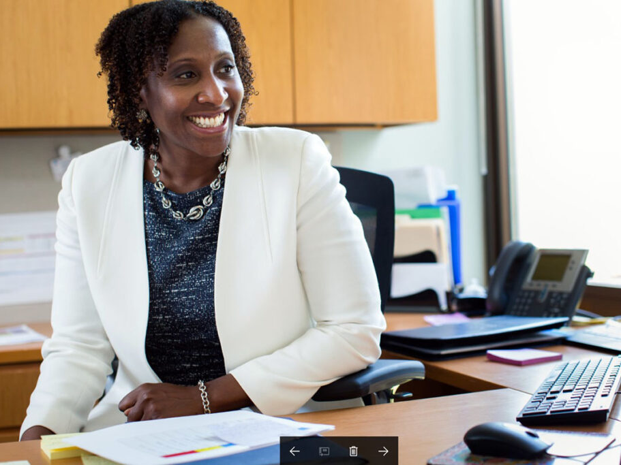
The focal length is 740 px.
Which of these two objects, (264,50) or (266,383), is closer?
(266,383)

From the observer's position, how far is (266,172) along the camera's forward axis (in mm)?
1463

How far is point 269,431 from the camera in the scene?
0.95 metres

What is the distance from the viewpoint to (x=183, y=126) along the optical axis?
1.49 meters

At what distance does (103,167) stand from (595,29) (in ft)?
5.63

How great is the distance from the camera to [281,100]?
7.88 feet

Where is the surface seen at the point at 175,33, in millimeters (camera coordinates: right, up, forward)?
(-267, 394, 1477)

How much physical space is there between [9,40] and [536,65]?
1.80 m

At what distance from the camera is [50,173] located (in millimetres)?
2552

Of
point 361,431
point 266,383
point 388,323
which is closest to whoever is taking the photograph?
point 361,431

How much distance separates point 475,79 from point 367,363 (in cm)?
192

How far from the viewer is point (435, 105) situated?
2578mm

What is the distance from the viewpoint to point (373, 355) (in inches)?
54.3

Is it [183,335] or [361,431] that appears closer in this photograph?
[361,431]

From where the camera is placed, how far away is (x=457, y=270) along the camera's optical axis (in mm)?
2620

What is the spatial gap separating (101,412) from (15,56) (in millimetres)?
1221

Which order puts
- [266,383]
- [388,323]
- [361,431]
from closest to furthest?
[361,431], [266,383], [388,323]

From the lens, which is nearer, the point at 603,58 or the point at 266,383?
the point at 266,383

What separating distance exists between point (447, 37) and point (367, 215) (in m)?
1.51

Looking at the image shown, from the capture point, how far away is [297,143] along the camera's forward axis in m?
1.50

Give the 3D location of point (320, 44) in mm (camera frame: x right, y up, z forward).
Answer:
(31, 616, 2433)

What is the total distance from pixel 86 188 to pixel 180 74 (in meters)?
0.30

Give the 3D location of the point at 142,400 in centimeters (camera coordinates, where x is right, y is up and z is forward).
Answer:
(-28, -28, 126)
